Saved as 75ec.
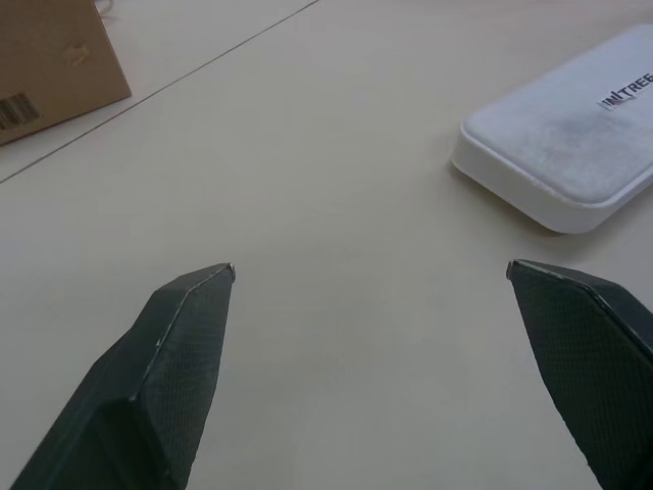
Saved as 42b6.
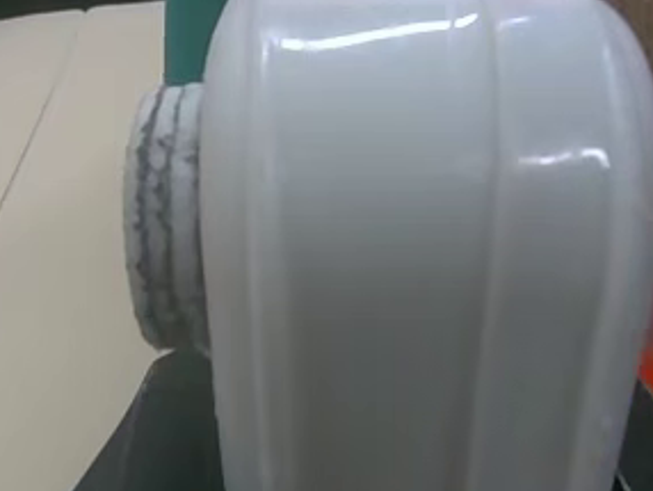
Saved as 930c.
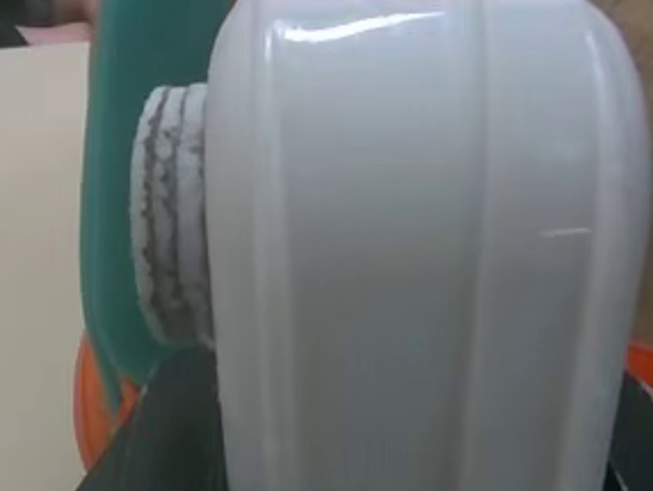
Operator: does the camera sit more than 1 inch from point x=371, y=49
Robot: Yes.
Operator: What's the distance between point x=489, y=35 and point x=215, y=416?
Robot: About 1.4 inches, straight-line.
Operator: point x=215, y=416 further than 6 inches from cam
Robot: No.
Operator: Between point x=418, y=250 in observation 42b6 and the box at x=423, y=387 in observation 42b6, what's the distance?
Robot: Estimated: 0.3 inches.
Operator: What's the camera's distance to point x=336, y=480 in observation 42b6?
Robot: That's 2.2 inches.
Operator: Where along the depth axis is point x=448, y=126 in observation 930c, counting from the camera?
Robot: Its depth is about 2.3 inches.
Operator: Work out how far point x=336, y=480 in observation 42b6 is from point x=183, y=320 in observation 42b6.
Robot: They're about 0.7 inches apart.
